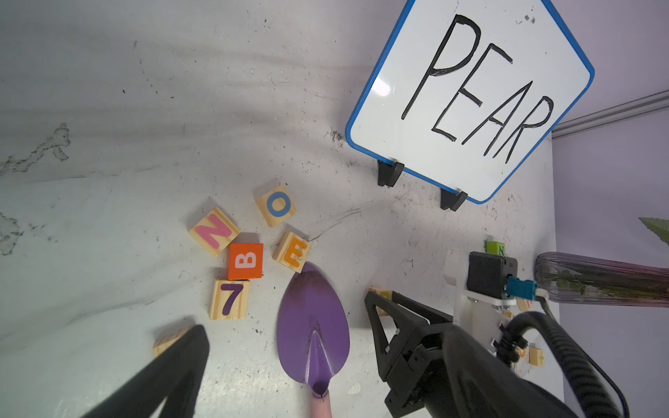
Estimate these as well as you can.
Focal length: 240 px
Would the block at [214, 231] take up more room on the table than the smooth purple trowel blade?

no

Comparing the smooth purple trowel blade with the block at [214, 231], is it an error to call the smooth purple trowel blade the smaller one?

yes

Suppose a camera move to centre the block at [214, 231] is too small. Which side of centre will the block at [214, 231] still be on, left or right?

left

